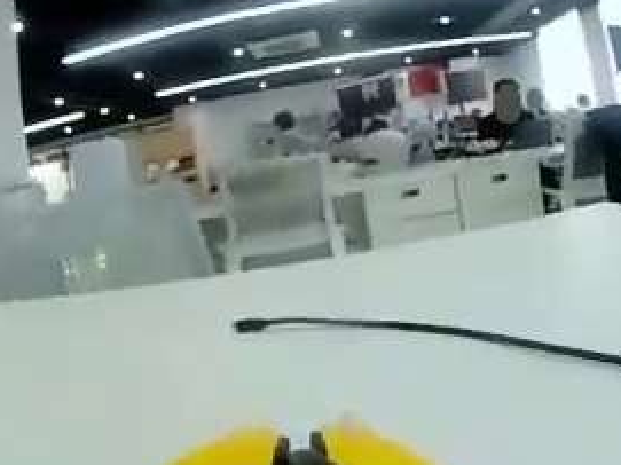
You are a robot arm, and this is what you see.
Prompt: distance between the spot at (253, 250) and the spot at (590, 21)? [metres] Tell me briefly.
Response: Looks like 5.71 meters.

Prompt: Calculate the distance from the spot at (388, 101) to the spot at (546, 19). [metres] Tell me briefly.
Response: roughly 2.65 meters

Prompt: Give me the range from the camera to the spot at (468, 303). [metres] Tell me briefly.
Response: Roughly 0.44 meters from the viewpoint.

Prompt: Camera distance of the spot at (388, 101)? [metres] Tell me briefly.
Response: Close to 4.78 meters.

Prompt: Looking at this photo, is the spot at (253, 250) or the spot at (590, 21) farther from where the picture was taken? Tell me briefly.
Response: Looks like the spot at (590, 21).

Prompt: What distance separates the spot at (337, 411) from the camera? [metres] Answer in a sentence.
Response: That's 0.29 meters.

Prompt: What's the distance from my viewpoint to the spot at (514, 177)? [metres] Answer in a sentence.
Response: It's roughly 2.03 meters from the lens.

